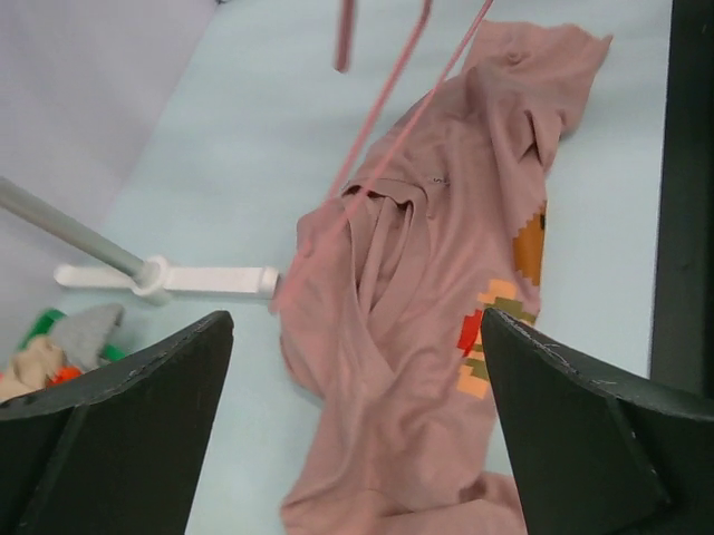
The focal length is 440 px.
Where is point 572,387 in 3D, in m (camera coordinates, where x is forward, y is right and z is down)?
(0.086, 0.042, 0.023)

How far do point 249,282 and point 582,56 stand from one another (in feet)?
1.347

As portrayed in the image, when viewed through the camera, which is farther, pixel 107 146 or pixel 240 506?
pixel 107 146

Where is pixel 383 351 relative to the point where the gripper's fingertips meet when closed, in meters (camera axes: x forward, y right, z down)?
(0.193, 0.019, 0.046)

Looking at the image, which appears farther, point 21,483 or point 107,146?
point 107,146

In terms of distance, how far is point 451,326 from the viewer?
34.3cm

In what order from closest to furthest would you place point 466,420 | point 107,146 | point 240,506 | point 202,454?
point 202,454 < point 466,420 < point 240,506 < point 107,146

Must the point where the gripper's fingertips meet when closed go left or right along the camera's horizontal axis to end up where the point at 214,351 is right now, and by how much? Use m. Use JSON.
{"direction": "left", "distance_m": 0.043}

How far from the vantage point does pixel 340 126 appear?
0.534m

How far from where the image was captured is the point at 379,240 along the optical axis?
0.359 m

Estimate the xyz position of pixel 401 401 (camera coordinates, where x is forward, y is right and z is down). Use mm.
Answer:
(343, 32, 103)

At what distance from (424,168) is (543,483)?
338mm

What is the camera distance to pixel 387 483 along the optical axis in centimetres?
33.1

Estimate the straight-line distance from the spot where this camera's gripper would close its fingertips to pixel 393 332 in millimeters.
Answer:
202

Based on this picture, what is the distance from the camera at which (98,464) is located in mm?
74

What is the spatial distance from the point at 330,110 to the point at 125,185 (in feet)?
1.160

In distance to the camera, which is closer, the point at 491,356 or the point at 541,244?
the point at 491,356

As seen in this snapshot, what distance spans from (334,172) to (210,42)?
0.436 m

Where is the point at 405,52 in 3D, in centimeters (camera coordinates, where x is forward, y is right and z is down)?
(53.1, 5.5, -26.7)

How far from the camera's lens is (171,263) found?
20.85 inches

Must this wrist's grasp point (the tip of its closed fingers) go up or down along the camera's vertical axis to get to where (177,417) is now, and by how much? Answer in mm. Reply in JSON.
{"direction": "down", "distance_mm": 18}

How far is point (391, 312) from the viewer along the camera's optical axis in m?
0.351

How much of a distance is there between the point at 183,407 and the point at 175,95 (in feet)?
2.440

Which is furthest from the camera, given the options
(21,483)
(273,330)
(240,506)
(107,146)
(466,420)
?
(107,146)

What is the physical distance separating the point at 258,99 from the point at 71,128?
0.260m

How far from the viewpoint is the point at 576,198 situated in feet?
1.250

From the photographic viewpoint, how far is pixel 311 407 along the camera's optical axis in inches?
15.69
